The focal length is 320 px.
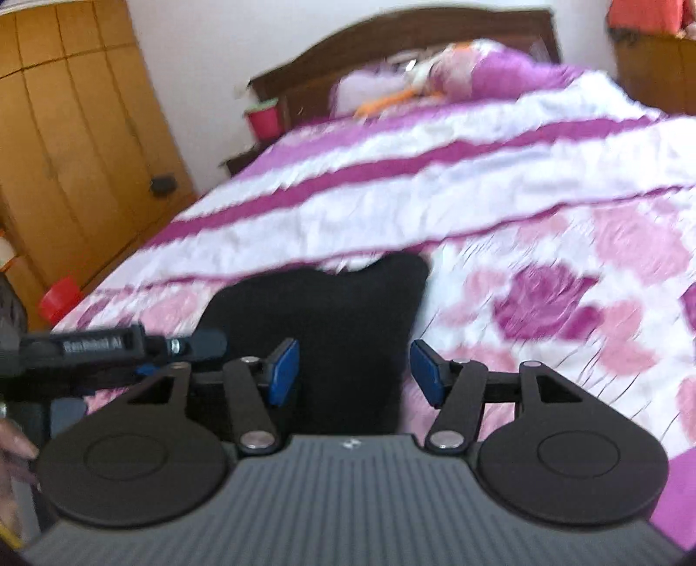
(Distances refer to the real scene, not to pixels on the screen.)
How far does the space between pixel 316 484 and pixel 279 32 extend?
2476 mm

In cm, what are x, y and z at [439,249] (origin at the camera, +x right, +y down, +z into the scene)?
(9.1, -2.1, 33.2)

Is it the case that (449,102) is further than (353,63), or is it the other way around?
(353,63)

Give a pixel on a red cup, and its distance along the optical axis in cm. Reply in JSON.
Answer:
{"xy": [263, 120], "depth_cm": 196.8}

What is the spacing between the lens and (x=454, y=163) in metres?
0.48

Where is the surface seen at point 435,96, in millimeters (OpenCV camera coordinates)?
(350, -738, 1214)

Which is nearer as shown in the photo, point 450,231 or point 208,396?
point 208,396

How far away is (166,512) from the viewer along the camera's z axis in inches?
1.30

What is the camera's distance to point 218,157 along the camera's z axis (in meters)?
2.43

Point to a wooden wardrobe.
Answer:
(74, 144)

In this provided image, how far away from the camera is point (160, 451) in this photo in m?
0.05

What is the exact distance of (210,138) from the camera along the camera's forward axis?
2.35 meters

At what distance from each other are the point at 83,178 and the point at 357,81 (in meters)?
1.92

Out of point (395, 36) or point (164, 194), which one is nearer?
point (395, 36)

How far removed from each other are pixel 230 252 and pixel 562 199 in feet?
1.60

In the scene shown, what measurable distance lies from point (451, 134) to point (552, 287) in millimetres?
532

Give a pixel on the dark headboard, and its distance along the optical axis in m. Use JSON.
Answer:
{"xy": [391, 48], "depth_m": 1.714}

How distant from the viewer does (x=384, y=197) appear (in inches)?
18.30

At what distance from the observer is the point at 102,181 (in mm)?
1687

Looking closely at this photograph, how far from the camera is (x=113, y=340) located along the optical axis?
0.13m
